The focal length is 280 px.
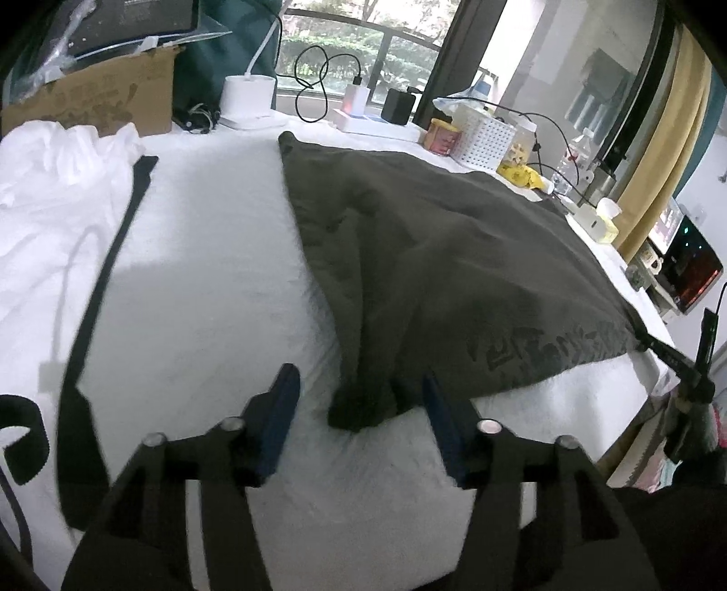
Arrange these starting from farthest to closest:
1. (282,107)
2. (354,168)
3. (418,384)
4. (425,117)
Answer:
(425,117)
(282,107)
(354,168)
(418,384)

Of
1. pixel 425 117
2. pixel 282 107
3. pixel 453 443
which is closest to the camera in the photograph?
pixel 453 443

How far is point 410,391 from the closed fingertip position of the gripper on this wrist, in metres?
0.028

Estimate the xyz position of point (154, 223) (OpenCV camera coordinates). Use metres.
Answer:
(-0.157, -0.058, 0.163)

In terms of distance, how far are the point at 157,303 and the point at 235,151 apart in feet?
0.719

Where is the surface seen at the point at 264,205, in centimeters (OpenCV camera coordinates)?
(-8.0, -7.8, 21.0)

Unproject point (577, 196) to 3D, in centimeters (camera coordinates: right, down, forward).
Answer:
(54.2, -26.3, 51.1)

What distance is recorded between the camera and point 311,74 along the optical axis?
4.816ft

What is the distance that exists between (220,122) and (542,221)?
510 mm

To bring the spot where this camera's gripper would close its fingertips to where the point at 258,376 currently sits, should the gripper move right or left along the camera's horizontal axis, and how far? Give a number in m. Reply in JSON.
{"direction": "left", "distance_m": 0.050}

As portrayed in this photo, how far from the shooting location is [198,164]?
227 mm

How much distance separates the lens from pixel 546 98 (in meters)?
1.341

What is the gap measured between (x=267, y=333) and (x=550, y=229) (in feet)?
1.368

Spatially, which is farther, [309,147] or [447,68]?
[447,68]

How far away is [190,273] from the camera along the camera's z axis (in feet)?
0.488

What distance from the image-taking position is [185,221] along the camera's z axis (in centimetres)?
17.5

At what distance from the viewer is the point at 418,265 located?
0.179 m

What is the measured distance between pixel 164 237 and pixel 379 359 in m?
0.168

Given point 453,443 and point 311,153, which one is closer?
point 453,443

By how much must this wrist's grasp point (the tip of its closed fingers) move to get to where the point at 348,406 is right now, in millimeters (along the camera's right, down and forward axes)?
(-6, 15, -6)

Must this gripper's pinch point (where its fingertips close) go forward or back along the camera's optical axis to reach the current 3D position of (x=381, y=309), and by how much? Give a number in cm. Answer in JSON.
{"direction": "forward", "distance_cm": 2.4}

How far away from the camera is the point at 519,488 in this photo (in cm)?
4.9

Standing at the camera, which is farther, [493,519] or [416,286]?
[416,286]

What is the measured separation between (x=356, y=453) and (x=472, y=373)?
0.084 m

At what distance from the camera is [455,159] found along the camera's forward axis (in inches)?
17.94

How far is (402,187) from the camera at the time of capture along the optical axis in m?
0.272

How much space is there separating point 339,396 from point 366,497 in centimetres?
5.1
